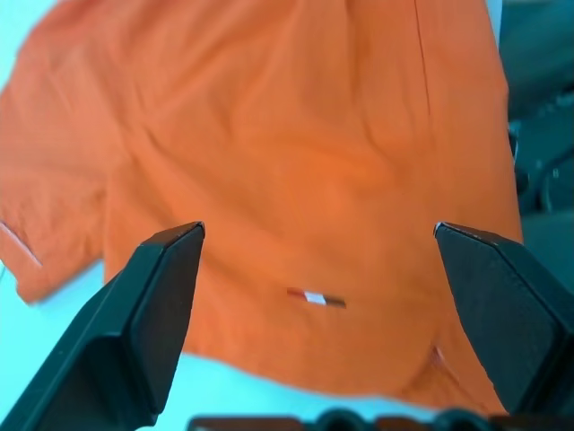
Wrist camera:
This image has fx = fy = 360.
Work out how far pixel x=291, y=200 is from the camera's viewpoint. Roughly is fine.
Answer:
roughly 217 millimetres
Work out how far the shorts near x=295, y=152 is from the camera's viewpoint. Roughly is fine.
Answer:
roughly 224 millimetres
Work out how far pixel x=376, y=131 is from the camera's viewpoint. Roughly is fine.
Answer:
roughly 207 millimetres
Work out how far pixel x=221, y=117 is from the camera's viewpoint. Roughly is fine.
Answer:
roughly 258 millimetres
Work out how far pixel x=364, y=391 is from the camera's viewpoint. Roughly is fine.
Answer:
roughly 173 millimetres
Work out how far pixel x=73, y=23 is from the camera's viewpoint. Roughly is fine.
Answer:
roughly 327 millimetres
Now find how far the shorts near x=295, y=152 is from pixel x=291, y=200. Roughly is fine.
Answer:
roughly 32 millimetres
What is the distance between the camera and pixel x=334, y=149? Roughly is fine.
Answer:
roughly 212 millimetres
